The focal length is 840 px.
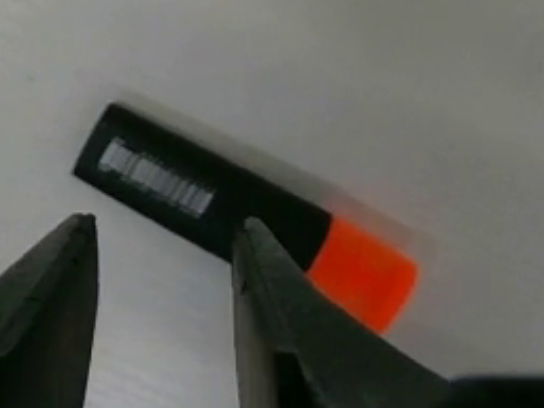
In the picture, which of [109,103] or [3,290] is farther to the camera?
[109,103]

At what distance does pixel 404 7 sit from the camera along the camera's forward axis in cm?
24.5

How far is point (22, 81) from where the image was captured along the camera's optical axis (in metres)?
0.229

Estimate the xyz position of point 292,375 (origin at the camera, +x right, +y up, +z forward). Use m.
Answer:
(0.002, -0.017, 0.084)

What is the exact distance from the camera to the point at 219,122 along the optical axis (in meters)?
0.244

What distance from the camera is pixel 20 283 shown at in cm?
10.5

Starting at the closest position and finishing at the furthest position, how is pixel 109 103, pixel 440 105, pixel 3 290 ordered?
pixel 3 290
pixel 109 103
pixel 440 105

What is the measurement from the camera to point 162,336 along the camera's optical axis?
0.260 metres

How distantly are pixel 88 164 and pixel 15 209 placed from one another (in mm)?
29

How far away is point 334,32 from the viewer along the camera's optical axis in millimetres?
243

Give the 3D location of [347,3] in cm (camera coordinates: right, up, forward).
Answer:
(2.2, 5.8, 24.1)

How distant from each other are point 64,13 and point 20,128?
0.035 m

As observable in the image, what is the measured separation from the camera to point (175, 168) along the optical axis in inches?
9.13

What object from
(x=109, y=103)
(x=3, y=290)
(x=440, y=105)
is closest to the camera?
(x=3, y=290)

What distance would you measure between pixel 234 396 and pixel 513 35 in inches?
8.12

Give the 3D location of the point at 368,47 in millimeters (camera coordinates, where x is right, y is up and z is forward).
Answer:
(28, 46, 246)

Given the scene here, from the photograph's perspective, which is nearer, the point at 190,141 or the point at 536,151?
the point at 190,141

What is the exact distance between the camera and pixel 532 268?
0.279 m

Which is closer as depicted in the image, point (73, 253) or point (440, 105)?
point (73, 253)

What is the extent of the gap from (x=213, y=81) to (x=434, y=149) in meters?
0.072

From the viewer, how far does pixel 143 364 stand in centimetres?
26.2

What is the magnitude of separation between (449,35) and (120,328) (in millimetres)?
133

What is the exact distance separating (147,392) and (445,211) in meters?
0.109
